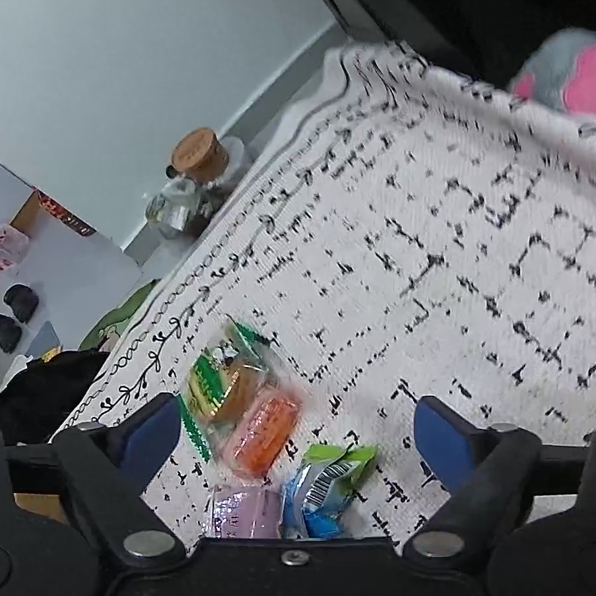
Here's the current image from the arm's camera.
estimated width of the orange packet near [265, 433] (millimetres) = 29
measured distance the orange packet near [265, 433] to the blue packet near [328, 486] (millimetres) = 61
